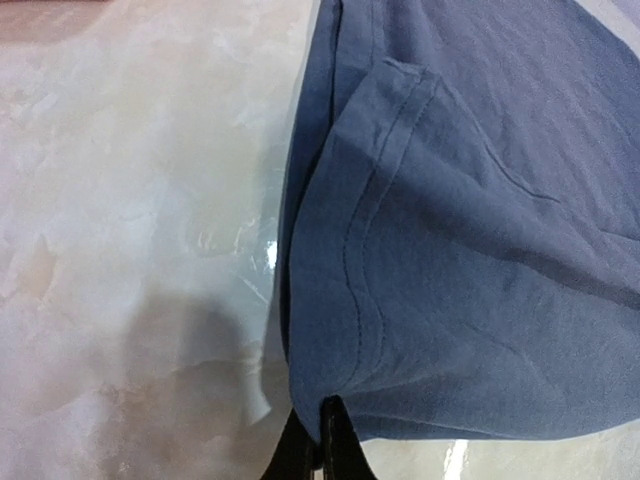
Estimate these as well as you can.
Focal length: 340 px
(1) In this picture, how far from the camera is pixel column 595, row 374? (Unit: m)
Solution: 0.128
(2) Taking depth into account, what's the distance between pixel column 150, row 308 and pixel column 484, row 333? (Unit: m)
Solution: 0.118
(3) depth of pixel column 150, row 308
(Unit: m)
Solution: 0.094
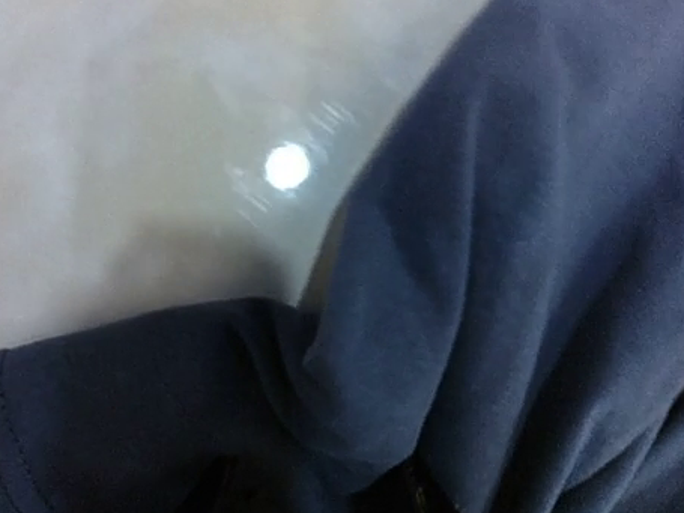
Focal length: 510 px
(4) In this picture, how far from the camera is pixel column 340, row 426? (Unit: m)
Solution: 0.091
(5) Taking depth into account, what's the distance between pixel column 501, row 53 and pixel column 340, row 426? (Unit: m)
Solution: 0.085
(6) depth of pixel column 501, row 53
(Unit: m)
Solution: 0.104
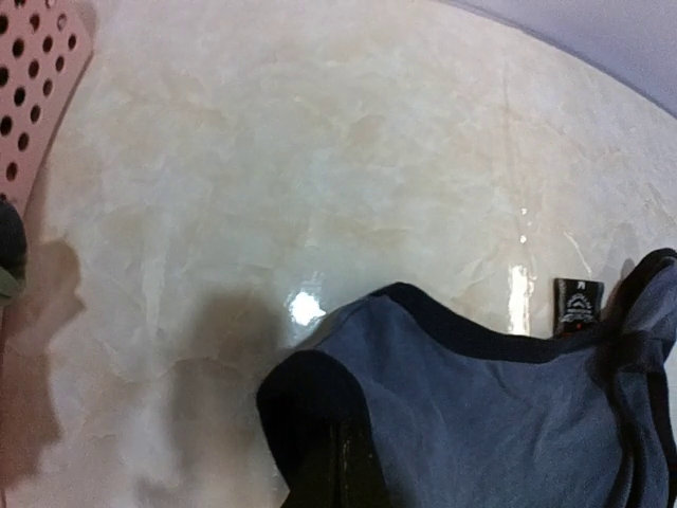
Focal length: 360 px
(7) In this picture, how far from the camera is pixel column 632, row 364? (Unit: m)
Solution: 0.153
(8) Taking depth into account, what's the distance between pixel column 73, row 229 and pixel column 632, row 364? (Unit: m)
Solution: 0.304
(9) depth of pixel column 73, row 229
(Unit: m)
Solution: 0.136
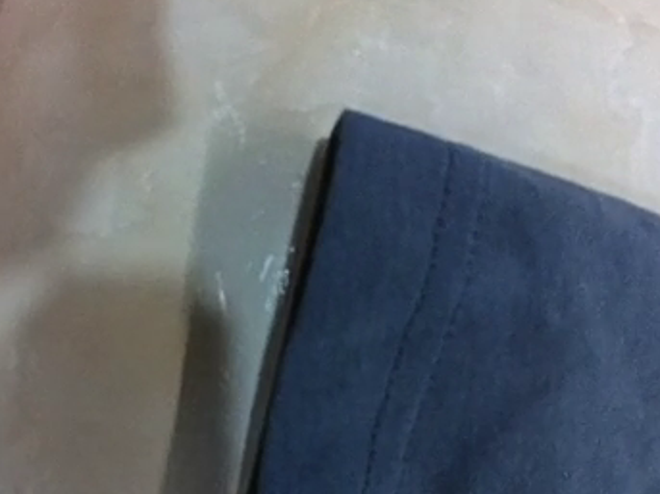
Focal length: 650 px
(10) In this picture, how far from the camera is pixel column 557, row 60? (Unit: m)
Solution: 0.126
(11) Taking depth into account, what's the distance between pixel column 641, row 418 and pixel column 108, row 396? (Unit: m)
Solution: 0.095
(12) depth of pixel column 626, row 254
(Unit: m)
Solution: 0.111
